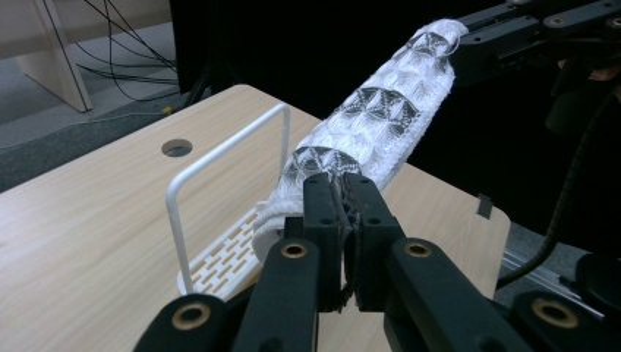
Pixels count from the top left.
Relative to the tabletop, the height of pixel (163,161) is 0.0 in.
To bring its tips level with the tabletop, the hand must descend 10.9 in.
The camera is 14.1 in above the tabletop.
